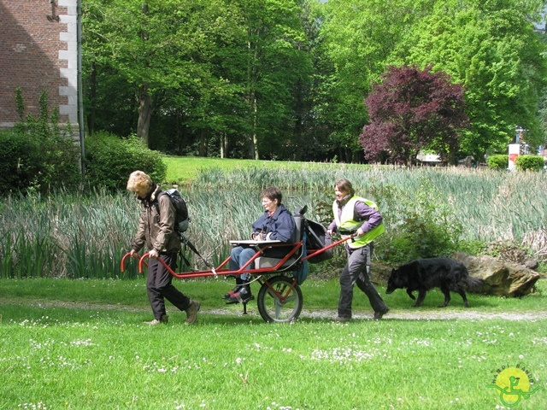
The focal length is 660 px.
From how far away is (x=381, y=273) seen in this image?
1182 centimetres

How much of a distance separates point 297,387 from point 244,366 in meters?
0.70

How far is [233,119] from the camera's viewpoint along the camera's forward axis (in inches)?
1871

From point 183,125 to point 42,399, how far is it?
4687 centimetres

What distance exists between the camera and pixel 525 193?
54.5 feet

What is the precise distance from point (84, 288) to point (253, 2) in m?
40.7

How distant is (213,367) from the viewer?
5320mm

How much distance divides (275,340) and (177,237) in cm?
180

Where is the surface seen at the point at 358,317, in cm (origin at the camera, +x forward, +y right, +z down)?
(931, 121, 160)

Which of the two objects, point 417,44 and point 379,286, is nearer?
point 379,286

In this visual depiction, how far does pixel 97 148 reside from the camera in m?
24.3

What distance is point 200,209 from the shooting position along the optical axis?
44.6 ft

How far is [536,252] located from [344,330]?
7683 mm

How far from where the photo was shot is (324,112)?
2221 inches

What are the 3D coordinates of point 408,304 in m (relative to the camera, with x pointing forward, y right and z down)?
(10.52, 2.17, 1.60)

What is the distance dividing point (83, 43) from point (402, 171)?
20.6 metres

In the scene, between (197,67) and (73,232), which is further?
(197,67)

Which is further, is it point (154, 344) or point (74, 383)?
point (154, 344)

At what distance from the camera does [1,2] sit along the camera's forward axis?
77.3 feet

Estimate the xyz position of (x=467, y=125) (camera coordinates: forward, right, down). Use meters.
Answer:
(35.81, 10.63, -4.37)

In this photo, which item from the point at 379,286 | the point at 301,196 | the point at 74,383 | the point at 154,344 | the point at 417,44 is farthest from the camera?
the point at 417,44

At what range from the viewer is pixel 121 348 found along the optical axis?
234 inches

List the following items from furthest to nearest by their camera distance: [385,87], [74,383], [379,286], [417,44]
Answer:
[417,44]
[385,87]
[379,286]
[74,383]
